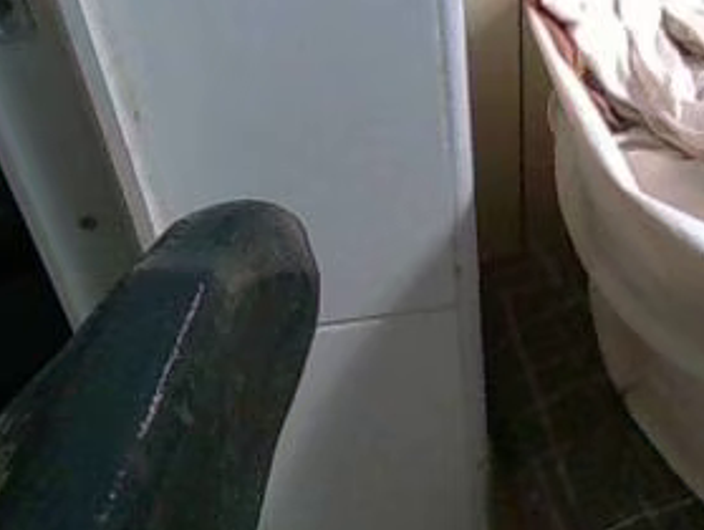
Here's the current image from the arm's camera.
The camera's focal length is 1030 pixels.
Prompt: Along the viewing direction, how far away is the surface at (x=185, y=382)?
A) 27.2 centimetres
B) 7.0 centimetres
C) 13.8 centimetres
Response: B

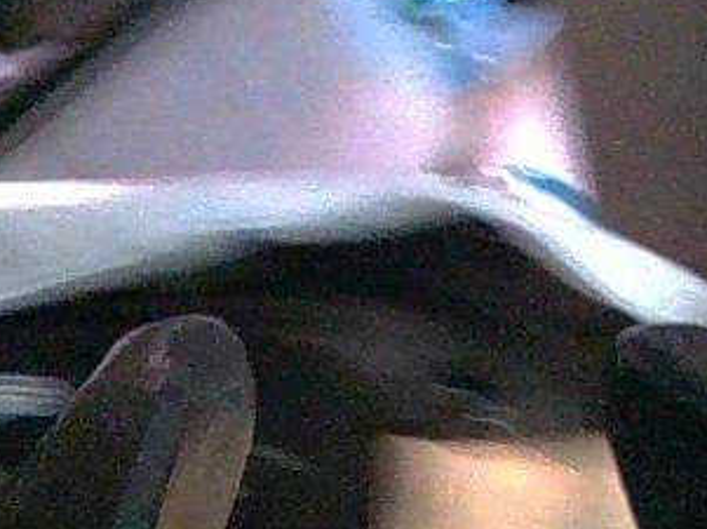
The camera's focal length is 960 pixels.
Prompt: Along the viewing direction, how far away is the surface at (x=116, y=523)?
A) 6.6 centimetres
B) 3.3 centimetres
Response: A

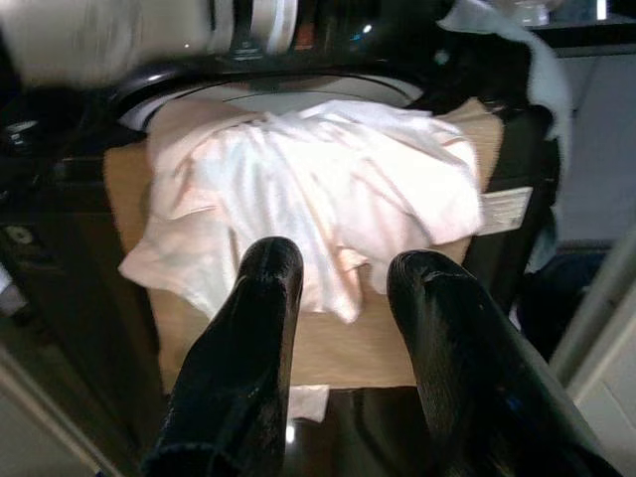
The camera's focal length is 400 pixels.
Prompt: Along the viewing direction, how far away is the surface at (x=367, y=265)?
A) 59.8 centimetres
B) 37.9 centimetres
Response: B

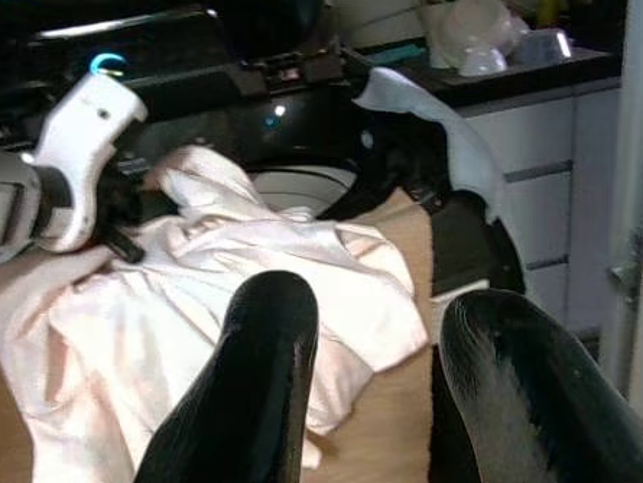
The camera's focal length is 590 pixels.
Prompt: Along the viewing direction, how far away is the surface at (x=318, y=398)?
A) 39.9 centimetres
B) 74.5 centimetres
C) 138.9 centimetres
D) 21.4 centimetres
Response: A

